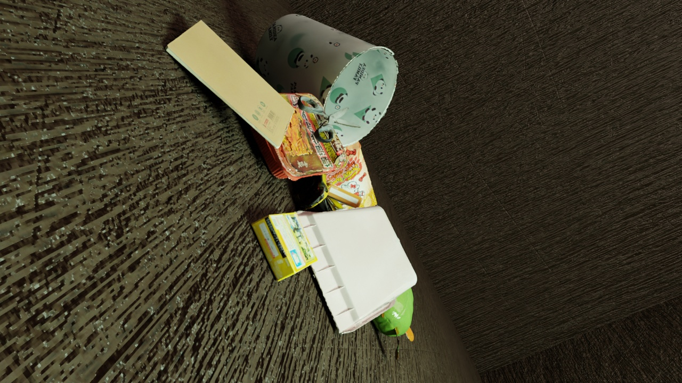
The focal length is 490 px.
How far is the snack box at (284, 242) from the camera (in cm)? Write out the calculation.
Endpoints: (272, 214), (298, 272)
Physical size ~ 9.4 cm
Size in the image = sqrt((298 - 272)**2 + (272 - 214)**2) = 64 px
Distance = focal length * physical size / size in the image = 490 * 9.4 / 64 = 72.0 cm
